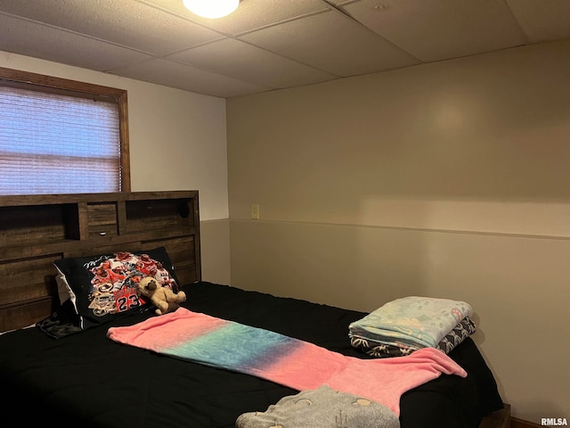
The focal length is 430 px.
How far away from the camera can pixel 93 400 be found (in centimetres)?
145

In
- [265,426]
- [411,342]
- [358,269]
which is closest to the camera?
[265,426]

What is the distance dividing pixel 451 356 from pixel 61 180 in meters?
2.31

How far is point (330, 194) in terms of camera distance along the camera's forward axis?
314 centimetres

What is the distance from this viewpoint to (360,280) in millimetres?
2949

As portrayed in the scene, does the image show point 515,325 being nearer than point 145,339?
No

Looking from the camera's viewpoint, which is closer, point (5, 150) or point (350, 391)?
point (350, 391)

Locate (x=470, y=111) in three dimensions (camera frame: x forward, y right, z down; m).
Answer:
(2.53, 1.09, -0.60)

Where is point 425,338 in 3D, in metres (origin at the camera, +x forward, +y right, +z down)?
(1.71, 0.55, 0.49)

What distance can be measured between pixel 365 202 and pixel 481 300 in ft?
3.11

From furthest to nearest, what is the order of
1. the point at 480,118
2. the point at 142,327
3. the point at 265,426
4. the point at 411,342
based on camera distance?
the point at 480,118
the point at 142,327
the point at 411,342
the point at 265,426

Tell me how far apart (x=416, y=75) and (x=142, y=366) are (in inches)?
88.8

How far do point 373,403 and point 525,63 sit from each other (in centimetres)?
204

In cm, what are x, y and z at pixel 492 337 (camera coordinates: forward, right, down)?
(247, 119, 71)

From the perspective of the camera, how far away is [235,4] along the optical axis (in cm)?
165

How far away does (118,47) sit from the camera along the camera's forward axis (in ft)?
7.45

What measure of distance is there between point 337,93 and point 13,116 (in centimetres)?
201

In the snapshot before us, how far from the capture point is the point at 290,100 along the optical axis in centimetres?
329

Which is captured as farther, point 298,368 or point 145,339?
point 145,339

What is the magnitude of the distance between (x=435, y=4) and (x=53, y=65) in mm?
2098

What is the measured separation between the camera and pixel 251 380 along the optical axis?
1585 millimetres

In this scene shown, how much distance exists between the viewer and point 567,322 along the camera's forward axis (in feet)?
7.37

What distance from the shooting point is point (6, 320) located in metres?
2.18
